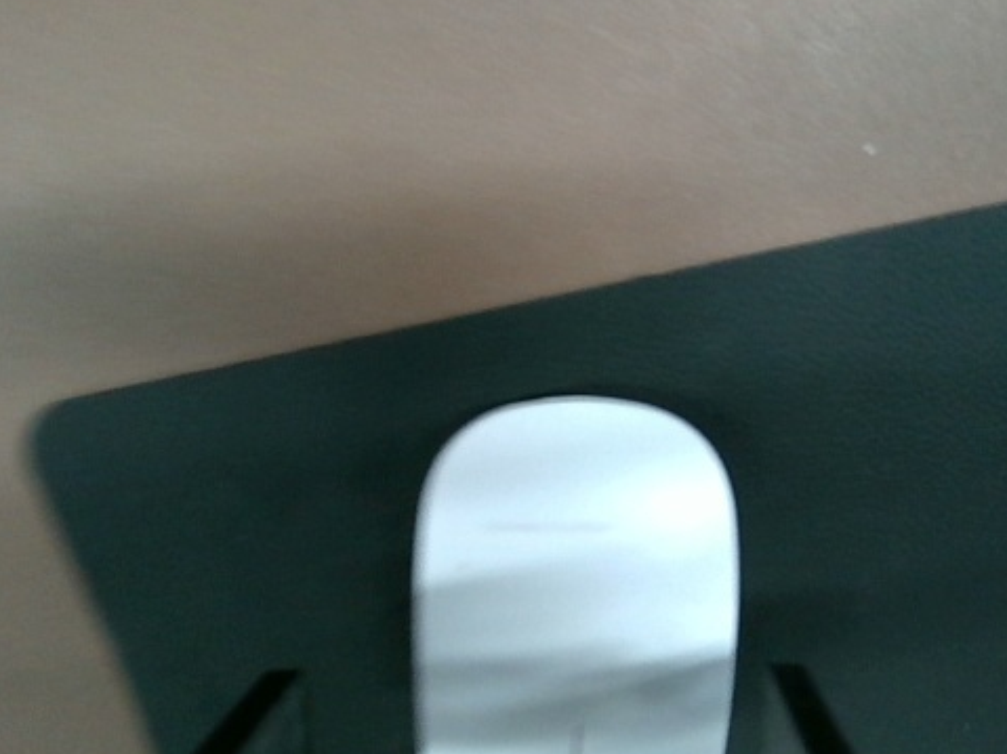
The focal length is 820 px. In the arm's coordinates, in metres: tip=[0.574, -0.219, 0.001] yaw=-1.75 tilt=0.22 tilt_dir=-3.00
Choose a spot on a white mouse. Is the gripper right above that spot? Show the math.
White mouse: at (572, 622)
Where the gripper would land: (539, 686)
Error right in the image ≈ 0.006 m
Error up in the image ≈ 0.021 m
Image right, in the arm's axes = (cos(yaw), sin(yaw)) = (cos(-1.75), sin(-1.75)) = (-0.178, -0.984)
Image up, in the arm's axes = (-sin(yaw), cos(yaw)) = (0.984, -0.178)
Move = error right × image right + error up × image up = 0.006 × (-0.178, -0.984) + 0.021 × (0.984, -0.178) = (0.020, -0.010) m
New position = tip + move = (0.574, -0.219) + (0.020, -0.010) = (0.594, -0.229) m
Length of the move = √(0.020² + (-0.010)²) = 0.022 m
Lined up (within 0.02 m)? 0.022 ≥ 0.02, so no
